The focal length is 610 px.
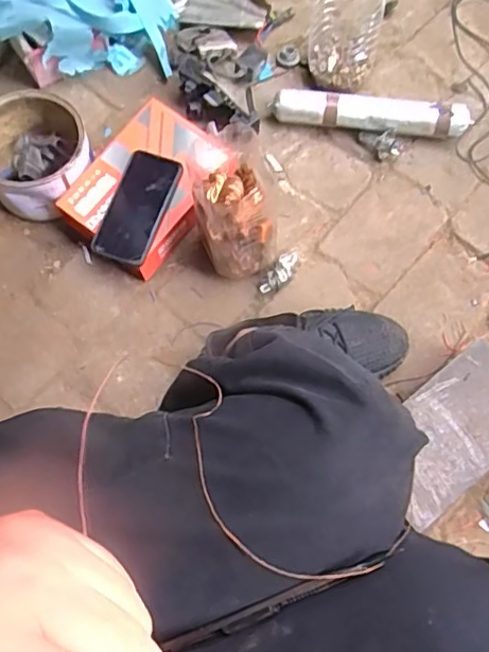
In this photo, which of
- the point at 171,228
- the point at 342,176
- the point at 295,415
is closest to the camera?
the point at 295,415

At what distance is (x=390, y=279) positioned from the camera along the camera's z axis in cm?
82.8

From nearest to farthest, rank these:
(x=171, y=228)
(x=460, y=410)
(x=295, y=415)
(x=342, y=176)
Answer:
(x=295, y=415) → (x=460, y=410) → (x=171, y=228) → (x=342, y=176)

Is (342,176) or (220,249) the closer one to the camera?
(220,249)

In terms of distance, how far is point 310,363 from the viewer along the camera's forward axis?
13.07 inches

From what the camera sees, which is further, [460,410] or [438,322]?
[438,322]

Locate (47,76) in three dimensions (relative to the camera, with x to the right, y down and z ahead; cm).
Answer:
(-29.5, -37.2, 91.2)

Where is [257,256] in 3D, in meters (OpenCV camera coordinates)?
(0.016, -0.090, 0.785)

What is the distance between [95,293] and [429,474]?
1.587 feet

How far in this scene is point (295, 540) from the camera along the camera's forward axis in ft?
0.962

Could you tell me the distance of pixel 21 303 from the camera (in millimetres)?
820

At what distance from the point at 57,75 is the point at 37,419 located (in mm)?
708

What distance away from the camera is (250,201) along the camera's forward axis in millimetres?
717

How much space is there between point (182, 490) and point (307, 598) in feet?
0.284

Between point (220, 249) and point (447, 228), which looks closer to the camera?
point (220, 249)

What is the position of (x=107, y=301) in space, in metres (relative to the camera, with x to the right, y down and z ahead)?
(-0.186, -0.033, 0.819)

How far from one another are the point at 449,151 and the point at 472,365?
339mm

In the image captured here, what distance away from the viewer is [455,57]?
0.949 meters

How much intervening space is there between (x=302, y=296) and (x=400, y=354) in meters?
0.150

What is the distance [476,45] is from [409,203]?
299 millimetres

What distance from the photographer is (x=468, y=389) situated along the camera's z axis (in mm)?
715

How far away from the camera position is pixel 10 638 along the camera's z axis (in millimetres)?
144

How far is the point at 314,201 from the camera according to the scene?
2.861 ft
